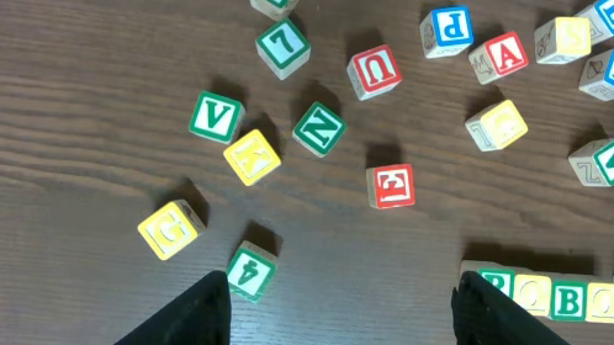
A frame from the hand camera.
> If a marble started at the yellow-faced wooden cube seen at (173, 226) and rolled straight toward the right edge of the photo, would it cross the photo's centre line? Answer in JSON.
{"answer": "yes"}
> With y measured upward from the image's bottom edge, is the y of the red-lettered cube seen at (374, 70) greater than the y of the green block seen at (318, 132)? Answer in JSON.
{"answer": "yes"}
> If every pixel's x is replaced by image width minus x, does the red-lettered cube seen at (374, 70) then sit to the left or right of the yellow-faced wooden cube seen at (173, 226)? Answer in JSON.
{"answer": "left"}
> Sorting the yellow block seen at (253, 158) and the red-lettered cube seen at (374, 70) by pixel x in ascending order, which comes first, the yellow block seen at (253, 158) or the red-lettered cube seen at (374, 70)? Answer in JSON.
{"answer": "the yellow block"}
